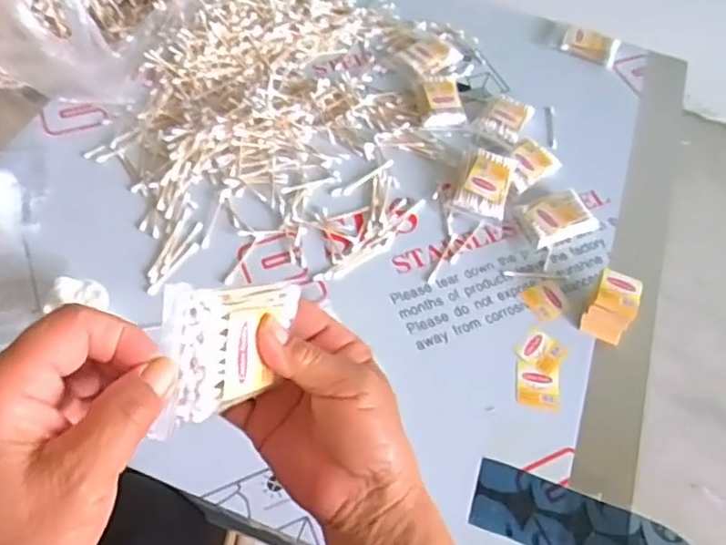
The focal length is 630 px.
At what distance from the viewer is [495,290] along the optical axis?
65.2cm

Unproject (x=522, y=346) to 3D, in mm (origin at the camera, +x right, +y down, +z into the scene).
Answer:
(158, 73, 620)

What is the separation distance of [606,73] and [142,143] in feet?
1.983

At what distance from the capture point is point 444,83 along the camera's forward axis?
78.4 centimetres

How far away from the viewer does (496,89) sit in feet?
2.692

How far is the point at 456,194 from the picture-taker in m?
0.697

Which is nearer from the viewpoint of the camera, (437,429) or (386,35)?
(437,429)

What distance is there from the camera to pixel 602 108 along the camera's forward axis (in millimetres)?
810

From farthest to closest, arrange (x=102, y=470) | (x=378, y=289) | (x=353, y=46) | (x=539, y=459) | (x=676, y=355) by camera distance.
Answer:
(x=676, y=355), (x=353, y=46), (x=378, y=289), (x=539, y=459), (x=102, y=470)

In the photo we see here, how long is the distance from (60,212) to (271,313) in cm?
44.6

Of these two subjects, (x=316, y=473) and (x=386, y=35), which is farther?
(x=386, y=35)

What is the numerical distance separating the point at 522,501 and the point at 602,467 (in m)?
0.081

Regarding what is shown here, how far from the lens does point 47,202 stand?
65.5 cm

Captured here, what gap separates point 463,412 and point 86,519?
0.409 meters

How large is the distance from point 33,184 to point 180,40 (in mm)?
252

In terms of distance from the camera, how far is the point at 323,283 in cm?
63.5

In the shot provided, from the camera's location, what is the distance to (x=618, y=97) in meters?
0.822

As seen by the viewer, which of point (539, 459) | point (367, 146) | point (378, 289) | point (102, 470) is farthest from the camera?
point (367, 146)

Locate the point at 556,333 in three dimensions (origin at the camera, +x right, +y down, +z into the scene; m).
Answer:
(0.195, 0.061, 0.632)

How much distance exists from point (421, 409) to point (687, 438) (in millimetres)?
745

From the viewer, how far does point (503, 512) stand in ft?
1.742

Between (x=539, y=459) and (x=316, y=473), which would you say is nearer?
(x=316, y=473)

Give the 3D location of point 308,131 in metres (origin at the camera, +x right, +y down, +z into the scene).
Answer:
(-0.064, -0.165, 0.735)
